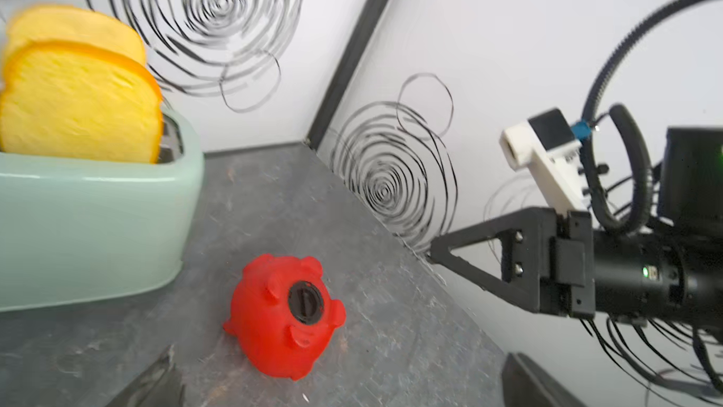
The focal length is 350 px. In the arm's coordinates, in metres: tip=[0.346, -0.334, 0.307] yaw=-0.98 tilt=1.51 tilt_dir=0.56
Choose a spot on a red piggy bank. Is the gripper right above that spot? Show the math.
Red piggy bank: pixel (285, 321)
Going straight down, the gripper lands: below the picture
Gap right in the picture ≈ 0.038 m
Gap up in the picture ≈ 0.167 m
Picture right, in the arm's axes = (cos(yaw), sin(yaw)) = (cos(-0.98), sin(-0.98)) = (0.557, -0.830)
Picture up, in the arm's axes = (-sin(yaw), cos(yaw)) = (0.830, 0.557)
Move = gap right × picture right + gap up × picture up = 0.038 × (0.557, -0.830) + 0.167 × (0.830, 0.557) = (0.160, 0.061) m
Goal = tip + move = (0.346, -0.334) + (0.160, 0.061) = (0.506, -0.273) m
Distance to move = √(0.160² + 0.061²) = 0.171 m
Lined up (within 0.02 m)? 0.171 ≥ 0.02, so no
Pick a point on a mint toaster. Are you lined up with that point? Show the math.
Mint toaster: pixel (0, 231)
Going straight down, the gripper lands: below the picture
Gap right in the picture ≈ -0.199 m
Gap up in the picture ≈ 0.152 m
Picture right, in the arm's axes = (cos(yaw), sin(yaw)) = (cos(-0.98), sin(-0.98)) = (0.557, -0.830)
Picture up, in the arm's axes = (-sin(yaw), cos(yaw)) = (0.830, 0.557)
Move = gap right × picture right + gap up × picture up = -0.199 × (0.557, -0.830) + 0.152 × (0.830, 0.557) = (0.015, 0.250) m
Goal = tip + move = (0.346, -0.334) + (0.015, 0.250) = (0.361, -0.084) m
Distance to move = √(0.015² + 0.250²) = 0.250 m
Lined up (within 0.02 m)? 0.250 ≥ 0.02, so no
